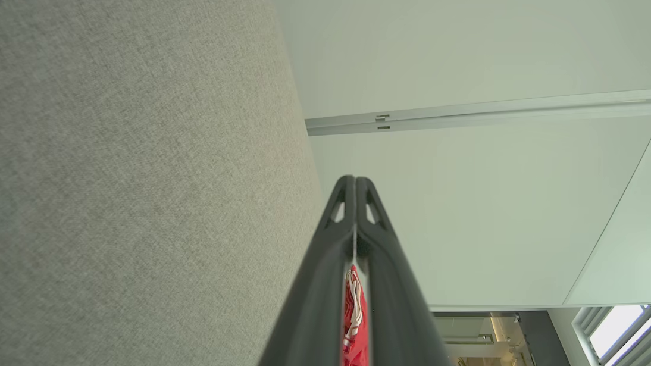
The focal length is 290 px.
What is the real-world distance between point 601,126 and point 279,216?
894mm

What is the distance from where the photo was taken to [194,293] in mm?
202

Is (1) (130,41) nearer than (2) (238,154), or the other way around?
(1) (130,41)

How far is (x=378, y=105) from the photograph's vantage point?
29.54 inches

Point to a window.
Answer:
(618,329)

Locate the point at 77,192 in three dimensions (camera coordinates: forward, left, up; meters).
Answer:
(0.132, 0.111, -0.004)

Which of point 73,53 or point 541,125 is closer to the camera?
point 73,53

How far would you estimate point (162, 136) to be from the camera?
0.17 m

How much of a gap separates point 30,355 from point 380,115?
29.43 inches

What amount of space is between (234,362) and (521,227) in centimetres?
104.2

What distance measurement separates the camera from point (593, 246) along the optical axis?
96.2 centimetres

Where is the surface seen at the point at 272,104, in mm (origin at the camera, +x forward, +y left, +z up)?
(321, 58, 88)

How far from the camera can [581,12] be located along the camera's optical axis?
55.5cm

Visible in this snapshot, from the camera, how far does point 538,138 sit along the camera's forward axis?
75.3cm

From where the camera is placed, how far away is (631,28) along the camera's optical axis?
22.12 inches

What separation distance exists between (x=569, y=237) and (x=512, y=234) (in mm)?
192

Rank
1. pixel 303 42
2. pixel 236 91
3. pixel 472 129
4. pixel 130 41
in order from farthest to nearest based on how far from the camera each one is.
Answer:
pixel 472 129
pixel 303 42
pixel 236 91
pixel 130 41

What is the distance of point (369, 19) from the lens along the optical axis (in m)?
0.62
